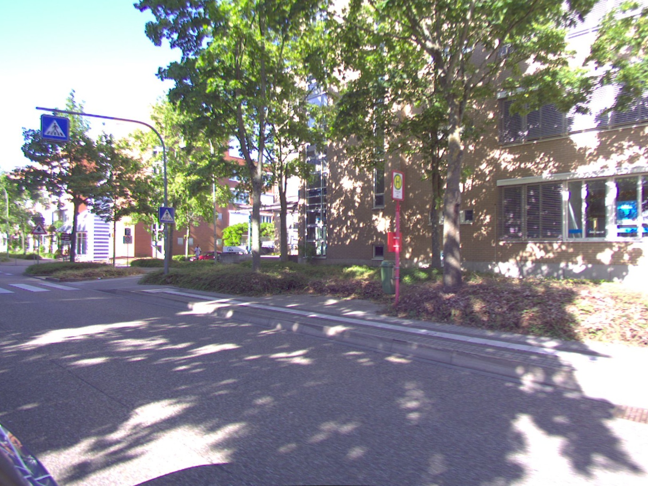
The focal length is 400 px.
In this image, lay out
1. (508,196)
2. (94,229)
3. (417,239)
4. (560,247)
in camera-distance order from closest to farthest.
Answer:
(560,247)
(508,196)
(417,239)
(94,229)

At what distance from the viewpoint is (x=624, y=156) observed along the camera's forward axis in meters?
14.4

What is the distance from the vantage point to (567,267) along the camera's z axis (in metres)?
15.5

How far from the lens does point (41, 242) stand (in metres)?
65.8

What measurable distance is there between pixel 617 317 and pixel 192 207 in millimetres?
30388

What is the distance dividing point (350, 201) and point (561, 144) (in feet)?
33.7

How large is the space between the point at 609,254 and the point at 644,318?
1058 cm

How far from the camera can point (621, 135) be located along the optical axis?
14491 millimetres

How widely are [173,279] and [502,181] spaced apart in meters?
13.9

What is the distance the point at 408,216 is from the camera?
2026 cm

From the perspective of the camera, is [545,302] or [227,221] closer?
[545,302]

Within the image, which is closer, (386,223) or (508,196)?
(508,196)

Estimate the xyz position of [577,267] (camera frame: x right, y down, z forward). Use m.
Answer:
(9.69, 0.90, 15.29)

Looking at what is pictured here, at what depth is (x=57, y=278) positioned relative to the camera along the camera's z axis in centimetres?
1825

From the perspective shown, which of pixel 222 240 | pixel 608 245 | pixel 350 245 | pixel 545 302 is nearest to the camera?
pixel 545 302

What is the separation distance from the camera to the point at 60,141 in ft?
77.7

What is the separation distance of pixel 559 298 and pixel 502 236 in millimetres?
11088

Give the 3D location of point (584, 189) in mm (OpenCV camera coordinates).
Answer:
(11753, -2353, 18038)

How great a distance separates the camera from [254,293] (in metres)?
11.6

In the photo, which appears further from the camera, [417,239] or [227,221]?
[227,221]

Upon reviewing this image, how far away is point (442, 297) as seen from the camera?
796 centimetres

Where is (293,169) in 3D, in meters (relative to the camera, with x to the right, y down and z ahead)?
(-1.68, -3.97, 22.60)

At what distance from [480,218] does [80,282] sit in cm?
1742
